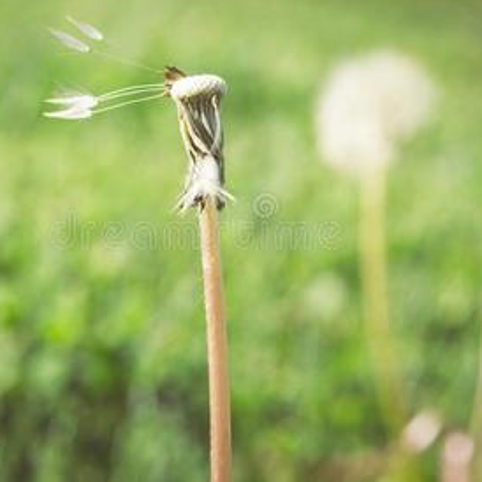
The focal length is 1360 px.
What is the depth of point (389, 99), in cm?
49.2
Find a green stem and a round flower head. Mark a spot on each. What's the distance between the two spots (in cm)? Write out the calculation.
Green stem: at (380, 303), depth: about 42.9 cm
Round flower head: at (372, 109), depth: about 48.2 cm
Gap across the image: about 6.5 cm
Depth gap = 48.2 - 42.9 = 5.3 cm
Distance = sqrt(gap across the image^2 + depth gap^2) = sqrt(6.5^2 + 5.3^2) = 8.4 cm
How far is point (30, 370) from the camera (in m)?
0.42
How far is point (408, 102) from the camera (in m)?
0.49
